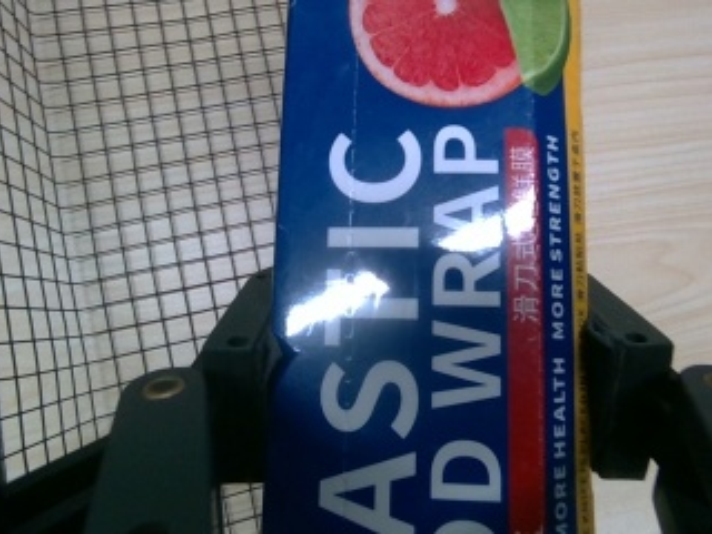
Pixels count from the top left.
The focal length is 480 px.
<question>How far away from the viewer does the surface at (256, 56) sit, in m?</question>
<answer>~0.264 meters.</answer>
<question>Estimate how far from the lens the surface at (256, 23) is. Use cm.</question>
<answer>~26.6 centimeters.</answer>
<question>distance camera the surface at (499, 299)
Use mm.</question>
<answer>~69 millimeters.</answer>
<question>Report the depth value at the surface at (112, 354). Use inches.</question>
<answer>~9.5 inches.</answer>
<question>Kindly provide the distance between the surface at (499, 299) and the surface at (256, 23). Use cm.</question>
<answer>~25.2 centimeters.</answer>
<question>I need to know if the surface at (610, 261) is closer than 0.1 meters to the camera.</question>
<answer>No.</answer>
